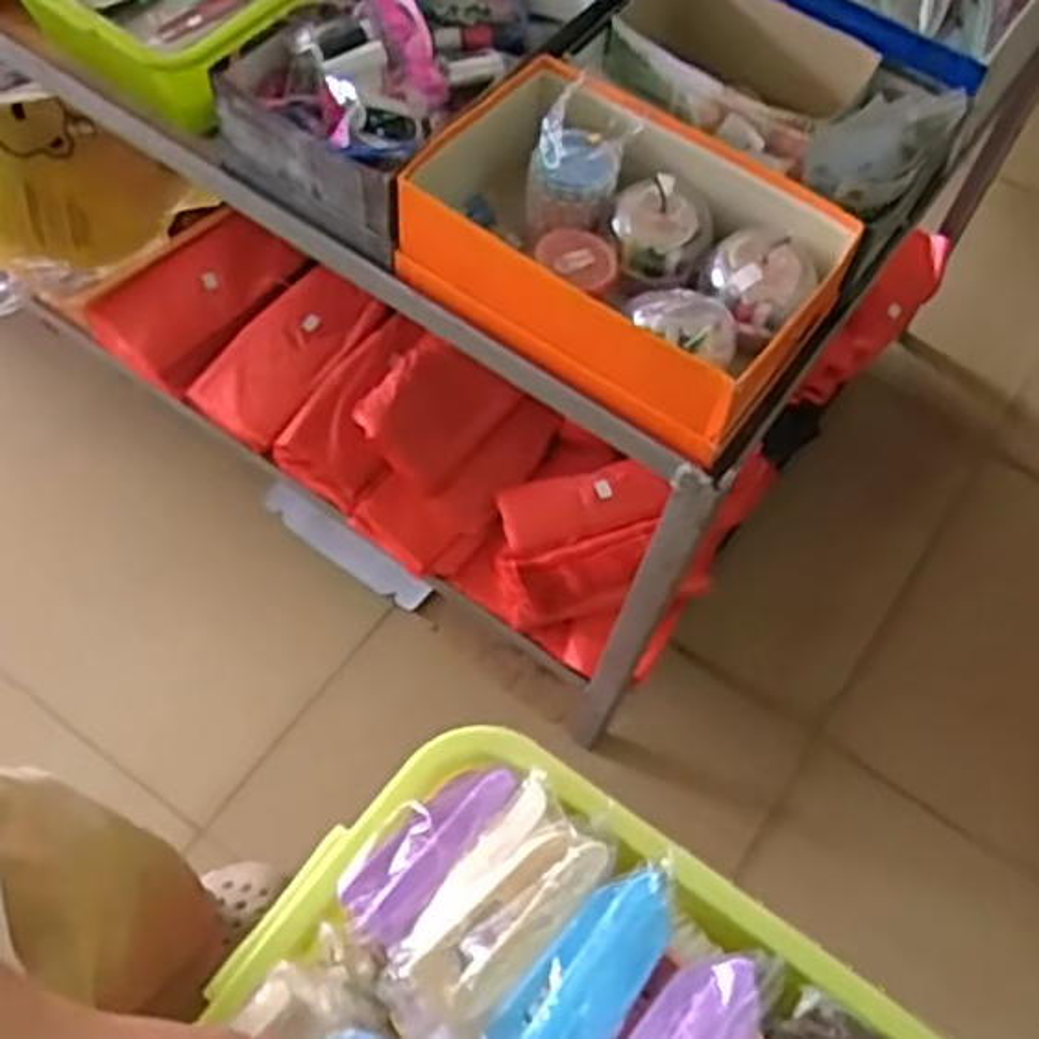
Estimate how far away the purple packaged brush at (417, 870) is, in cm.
70.8
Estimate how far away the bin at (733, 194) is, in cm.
88.3
